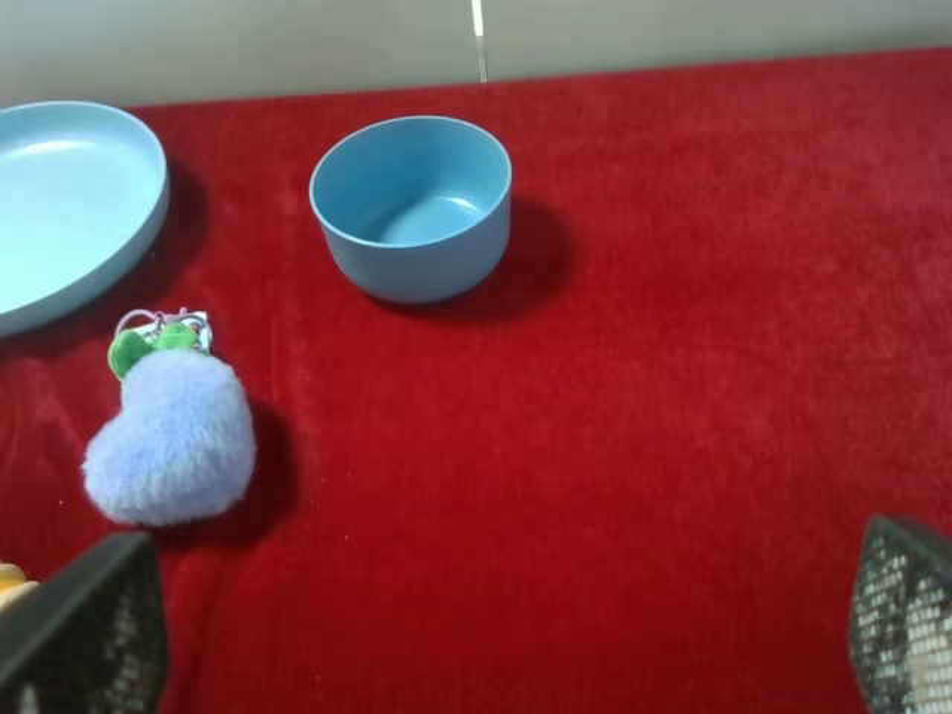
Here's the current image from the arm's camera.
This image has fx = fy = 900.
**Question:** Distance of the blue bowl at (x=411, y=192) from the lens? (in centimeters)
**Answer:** roughly 57.3 cm

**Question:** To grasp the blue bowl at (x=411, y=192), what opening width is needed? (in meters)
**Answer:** roughly 0.109 m

